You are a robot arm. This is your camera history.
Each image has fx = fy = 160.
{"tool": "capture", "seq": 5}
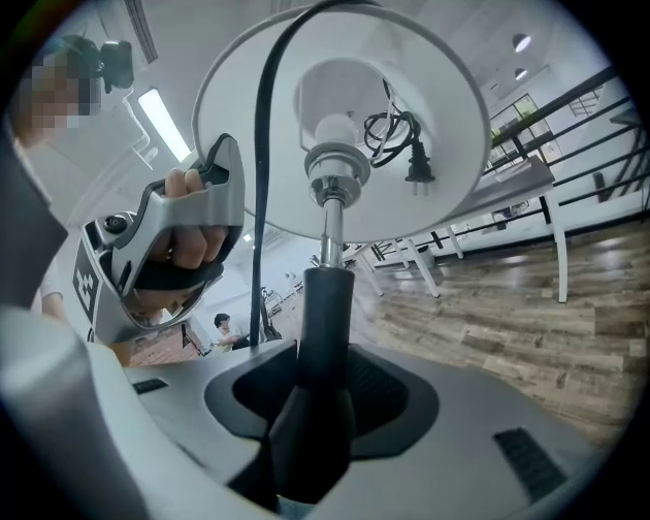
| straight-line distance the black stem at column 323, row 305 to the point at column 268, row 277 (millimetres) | 5179 |
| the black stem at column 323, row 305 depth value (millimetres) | 88 |
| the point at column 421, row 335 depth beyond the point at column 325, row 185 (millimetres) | 1002 |
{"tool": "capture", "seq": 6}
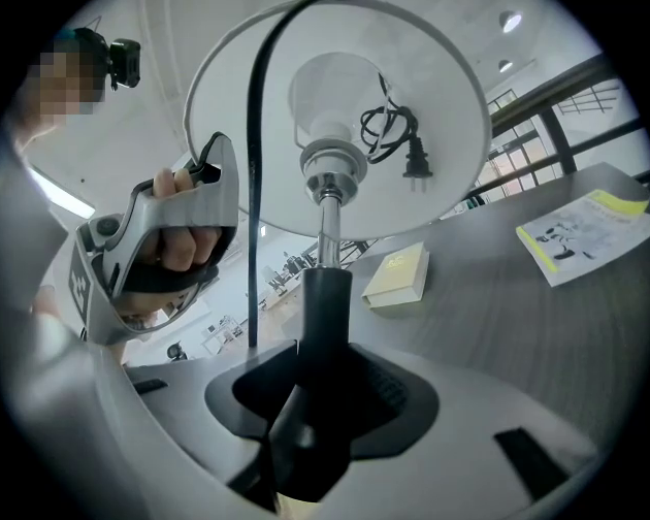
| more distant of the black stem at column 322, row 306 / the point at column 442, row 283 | point at column 442, row 283 |
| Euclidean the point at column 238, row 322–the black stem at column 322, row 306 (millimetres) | 5343 |
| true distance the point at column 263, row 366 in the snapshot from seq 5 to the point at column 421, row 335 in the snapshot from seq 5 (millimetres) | 1455 |
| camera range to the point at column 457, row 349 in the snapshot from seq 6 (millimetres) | 168 |
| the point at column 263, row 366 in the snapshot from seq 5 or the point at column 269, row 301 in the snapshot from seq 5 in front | point at column 263, row 366 in the snapshot from seq 5 |
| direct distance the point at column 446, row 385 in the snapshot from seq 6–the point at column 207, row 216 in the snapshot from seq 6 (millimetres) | 300 |
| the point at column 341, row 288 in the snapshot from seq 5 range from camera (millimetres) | 90 |
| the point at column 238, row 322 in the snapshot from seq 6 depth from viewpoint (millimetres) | 4299 |
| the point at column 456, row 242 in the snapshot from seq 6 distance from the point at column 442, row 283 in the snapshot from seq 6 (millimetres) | 184 |
